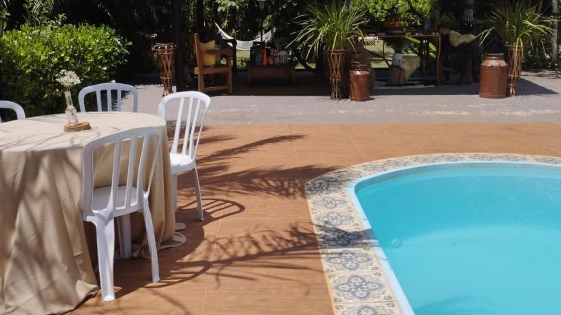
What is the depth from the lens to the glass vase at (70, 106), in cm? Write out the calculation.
Opposite edges: (69, 90), (72, 126)
True span across the line of sight ≈ 26.4 cm
Span in pixels = √((72 - 69)² + (126 - 90)²) = 36 px
Focal length ≈ 550 px
Depth = focal length × true span / span in pixels = 550 × 26.4 / 36 = 403.3 cm
